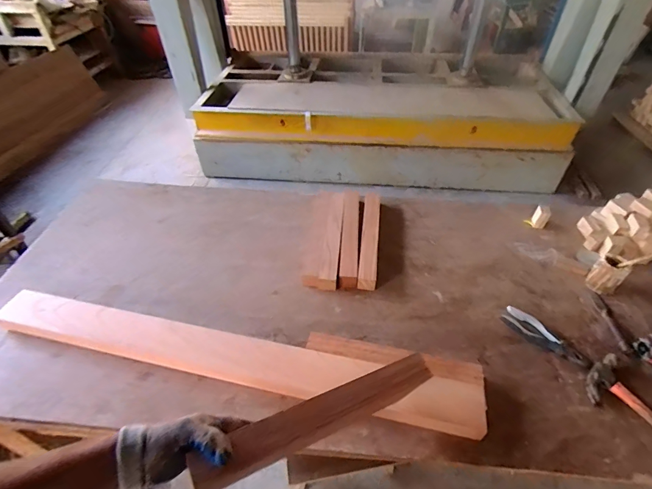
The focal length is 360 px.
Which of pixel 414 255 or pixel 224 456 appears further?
pixel 414 255

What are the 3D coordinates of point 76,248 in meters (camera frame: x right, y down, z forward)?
(-0.782, 0.012, 1.115)

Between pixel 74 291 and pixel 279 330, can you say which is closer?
pixel 279 330

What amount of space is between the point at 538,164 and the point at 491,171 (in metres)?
0.274

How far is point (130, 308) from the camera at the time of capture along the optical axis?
95.1cm

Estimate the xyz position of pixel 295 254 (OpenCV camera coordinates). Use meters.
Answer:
(-0.090, 0.029, 1.041)

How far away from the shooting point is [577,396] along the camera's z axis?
751 millimetres

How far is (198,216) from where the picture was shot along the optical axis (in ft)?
4.095

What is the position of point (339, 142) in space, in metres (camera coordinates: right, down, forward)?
(0.091, -0.706, 2.461)

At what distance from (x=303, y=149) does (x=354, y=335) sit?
6.543 feet

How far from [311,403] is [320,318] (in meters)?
0.400

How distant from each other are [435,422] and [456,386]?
0.082 meters

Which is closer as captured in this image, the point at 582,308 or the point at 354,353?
the point at 354,353

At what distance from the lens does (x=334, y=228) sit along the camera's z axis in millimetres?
1088

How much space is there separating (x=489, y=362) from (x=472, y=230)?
1.445 feet

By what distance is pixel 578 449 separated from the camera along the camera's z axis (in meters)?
0.684

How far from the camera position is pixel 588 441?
69.4cm

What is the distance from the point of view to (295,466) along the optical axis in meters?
1.105

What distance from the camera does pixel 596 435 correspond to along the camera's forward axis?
702 millimetres

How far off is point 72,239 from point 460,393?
3.961 ft

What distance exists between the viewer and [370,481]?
1.256 metres

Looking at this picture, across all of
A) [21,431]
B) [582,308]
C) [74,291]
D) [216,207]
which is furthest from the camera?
[216,207]

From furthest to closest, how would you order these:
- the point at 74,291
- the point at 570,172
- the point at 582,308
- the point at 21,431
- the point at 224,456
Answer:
the point at 570,172, the point at 74,291, the point at 582,308, the point at 21,431, the point at 224,456
